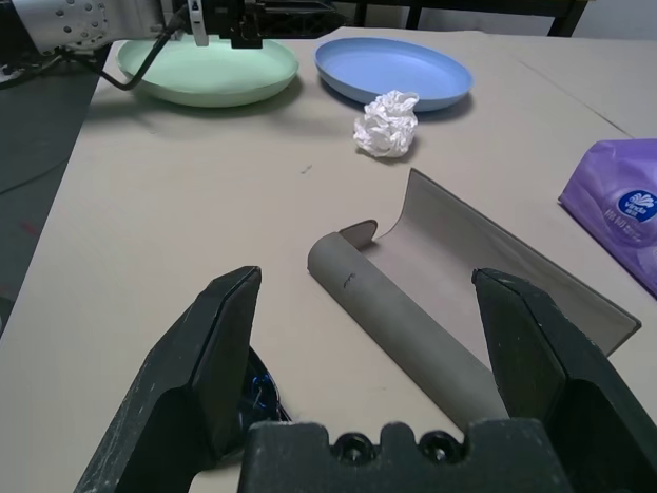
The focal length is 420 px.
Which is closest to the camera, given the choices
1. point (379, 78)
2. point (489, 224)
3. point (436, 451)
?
point (436, 451)

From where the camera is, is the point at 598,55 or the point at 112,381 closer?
the point at 112,381

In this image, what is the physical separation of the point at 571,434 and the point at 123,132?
14.95 inches

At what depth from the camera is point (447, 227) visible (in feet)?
0.898

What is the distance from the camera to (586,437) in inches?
3.04

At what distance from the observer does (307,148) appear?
0.375m

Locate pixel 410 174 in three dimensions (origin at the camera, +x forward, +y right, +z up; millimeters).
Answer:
(276, 54, 47)

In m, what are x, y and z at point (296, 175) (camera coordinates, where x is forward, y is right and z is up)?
(0.342, -0.026, 0.058)

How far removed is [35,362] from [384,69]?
1.595 ft

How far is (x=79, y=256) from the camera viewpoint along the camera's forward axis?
0.817ft

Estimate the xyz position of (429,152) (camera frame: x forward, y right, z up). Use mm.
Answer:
(399, 97, 90)

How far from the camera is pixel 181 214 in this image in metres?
0.289

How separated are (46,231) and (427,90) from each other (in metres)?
0.420

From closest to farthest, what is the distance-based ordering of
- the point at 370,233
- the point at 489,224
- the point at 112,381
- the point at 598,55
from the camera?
1. the point at 112,381
2. the point at 489,224
3. the point at 370,233
4. the point at 598,55

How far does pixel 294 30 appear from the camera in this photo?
344 millimetres

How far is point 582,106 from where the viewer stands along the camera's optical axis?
0.543 meters

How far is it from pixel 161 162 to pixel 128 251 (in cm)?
10.4

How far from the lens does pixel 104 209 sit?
282 mm

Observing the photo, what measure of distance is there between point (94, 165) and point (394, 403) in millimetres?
278

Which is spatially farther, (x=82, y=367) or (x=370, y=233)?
(x=370, y=233)

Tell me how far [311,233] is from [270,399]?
0.130 m

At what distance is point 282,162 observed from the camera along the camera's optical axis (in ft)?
1.160

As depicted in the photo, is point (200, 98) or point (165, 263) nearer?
point (165, 263)
